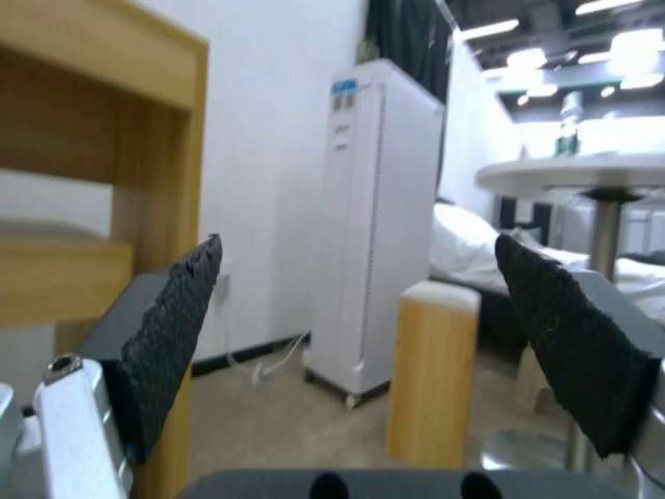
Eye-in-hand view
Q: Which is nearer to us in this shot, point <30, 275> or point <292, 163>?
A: That's point <30, 275>.
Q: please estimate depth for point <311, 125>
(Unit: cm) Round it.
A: Estimated at 177 cm.
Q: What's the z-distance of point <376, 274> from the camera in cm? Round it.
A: It's 126 cm away.
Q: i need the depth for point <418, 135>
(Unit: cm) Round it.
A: It's 139 cm away.
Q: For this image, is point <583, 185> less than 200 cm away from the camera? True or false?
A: true
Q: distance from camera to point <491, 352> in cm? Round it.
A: 206 cm from the camera.
